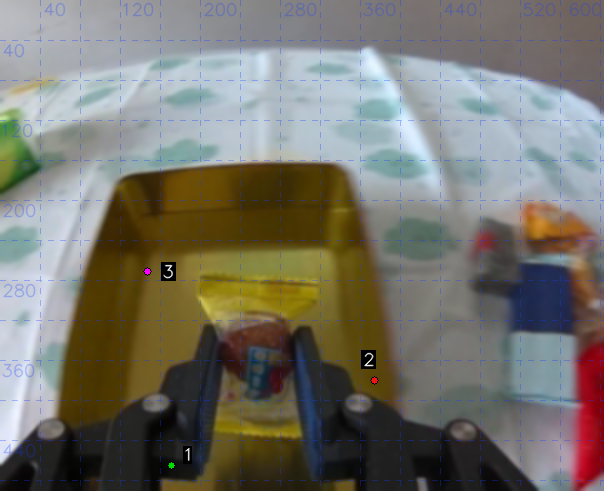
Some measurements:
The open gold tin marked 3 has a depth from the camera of 24.7 cm.
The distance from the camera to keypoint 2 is 19.1 cm.
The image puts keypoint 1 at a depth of 6.1 cm.
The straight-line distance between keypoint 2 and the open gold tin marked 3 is 17.8 cm.
